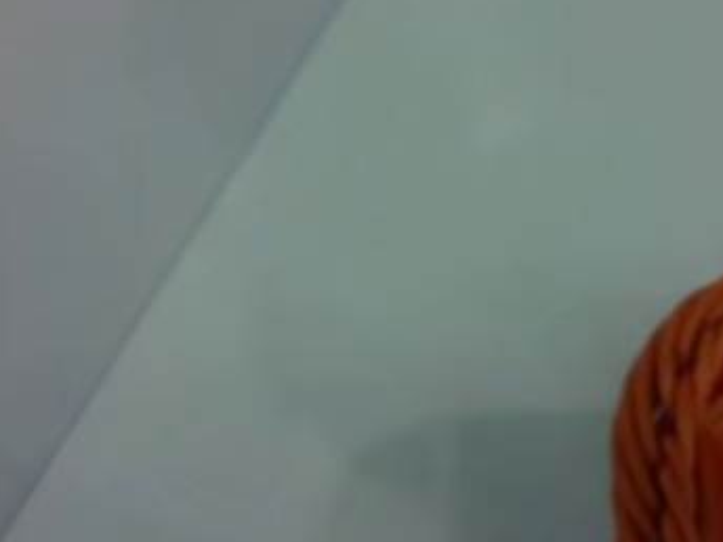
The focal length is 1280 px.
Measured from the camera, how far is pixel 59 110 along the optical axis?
0.32m

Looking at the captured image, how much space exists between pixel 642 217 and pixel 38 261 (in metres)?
0.17

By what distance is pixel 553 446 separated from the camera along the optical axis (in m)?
0.33

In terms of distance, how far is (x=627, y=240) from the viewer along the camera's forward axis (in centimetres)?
35.5

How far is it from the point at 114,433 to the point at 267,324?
0.177ft

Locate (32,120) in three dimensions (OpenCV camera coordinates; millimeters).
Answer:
(-81, -37, 316)

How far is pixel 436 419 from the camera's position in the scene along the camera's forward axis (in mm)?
344

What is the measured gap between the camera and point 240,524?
34.6cm

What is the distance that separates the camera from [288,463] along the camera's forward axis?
35.0 cm

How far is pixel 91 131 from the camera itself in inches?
13.26

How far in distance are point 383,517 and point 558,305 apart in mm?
75

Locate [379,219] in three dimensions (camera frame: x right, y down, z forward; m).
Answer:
(0.005, -0.015, 0.379)

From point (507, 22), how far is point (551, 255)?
3.39 inches

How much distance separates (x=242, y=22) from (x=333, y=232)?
0.07m

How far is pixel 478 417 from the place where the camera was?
0.34 m

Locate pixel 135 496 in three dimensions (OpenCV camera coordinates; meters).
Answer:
(-0.063, 0.063, 0.359)

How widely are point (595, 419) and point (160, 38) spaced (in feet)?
0.51

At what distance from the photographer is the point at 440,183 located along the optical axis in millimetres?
379
